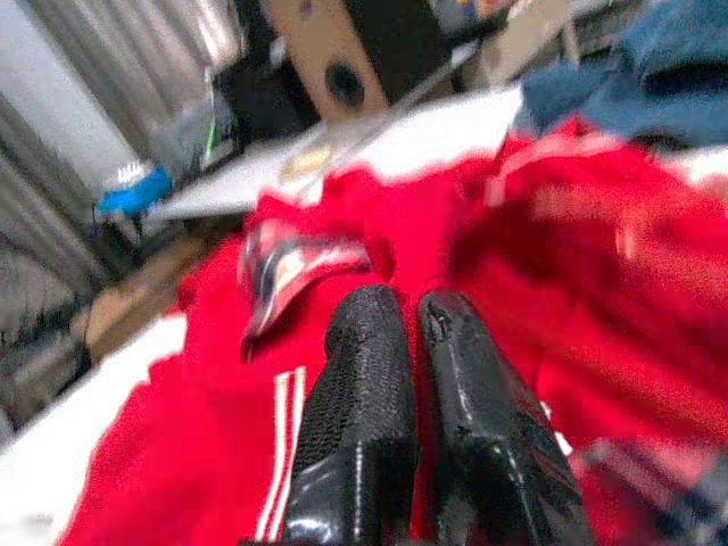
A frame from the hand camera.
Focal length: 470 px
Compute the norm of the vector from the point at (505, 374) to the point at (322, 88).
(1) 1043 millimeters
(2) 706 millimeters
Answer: 1
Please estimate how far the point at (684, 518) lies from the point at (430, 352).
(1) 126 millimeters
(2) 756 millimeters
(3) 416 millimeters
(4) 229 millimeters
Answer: 1
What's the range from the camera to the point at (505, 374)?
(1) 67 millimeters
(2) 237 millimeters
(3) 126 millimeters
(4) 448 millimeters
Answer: 1
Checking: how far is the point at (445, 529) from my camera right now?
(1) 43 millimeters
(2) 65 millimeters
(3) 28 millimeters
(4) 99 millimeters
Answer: 2
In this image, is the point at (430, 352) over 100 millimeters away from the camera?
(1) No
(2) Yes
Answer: 1
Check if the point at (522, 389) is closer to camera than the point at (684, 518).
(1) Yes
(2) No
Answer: 1
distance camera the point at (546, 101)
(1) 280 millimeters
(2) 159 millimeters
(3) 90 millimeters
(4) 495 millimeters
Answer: 4
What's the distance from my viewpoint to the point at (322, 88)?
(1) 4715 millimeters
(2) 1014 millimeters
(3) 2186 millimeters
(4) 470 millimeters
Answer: 2
